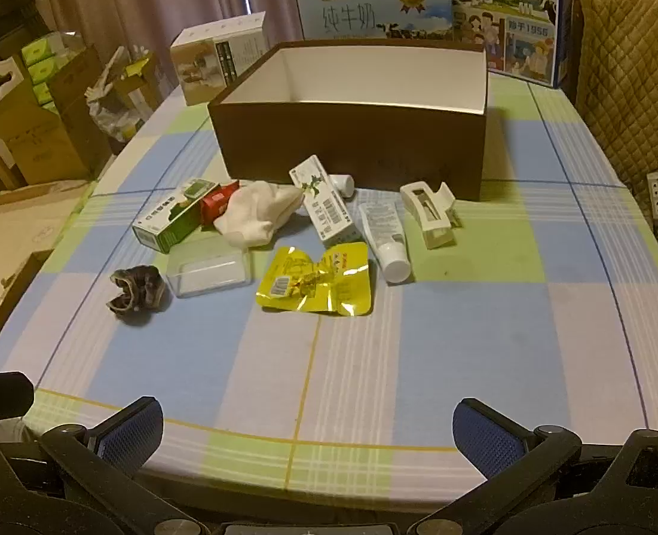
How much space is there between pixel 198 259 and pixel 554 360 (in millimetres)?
381

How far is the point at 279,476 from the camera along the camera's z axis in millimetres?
310

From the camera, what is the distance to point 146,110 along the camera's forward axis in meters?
1.26

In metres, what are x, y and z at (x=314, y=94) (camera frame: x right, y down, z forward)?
(-0.023, -0.301, 0.736)

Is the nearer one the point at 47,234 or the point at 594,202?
the point at 594,202

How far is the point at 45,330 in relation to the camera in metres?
0.45

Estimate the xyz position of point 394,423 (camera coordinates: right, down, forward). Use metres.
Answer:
(0.052, 0.121, 0.331)

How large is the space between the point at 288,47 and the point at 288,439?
2.013ft

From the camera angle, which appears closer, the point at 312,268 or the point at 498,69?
the point at 312,268

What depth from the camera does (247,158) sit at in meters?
0.57

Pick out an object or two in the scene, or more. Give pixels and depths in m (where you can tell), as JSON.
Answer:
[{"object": "white hair clip", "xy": [428, 213], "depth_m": 0.472}, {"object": "dark scrunchie", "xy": [135, 287], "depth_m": 0.430}, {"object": "yellow foil pouch", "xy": [318, 281], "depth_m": 0.430}, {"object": "white sock", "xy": [255, 213], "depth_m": 0.493}, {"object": "green carton", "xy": [174, 219], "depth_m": 0.514}, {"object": "clear plastic case", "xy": [207, 272]}]

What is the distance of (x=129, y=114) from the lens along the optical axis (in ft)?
4.11

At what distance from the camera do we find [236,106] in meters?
0.52

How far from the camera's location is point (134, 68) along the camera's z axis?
122.3cm

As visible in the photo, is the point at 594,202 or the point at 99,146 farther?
the point at 99,146

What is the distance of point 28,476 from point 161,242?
1.527 ft

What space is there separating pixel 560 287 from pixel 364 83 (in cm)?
46.3

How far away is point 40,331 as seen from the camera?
1.474ft
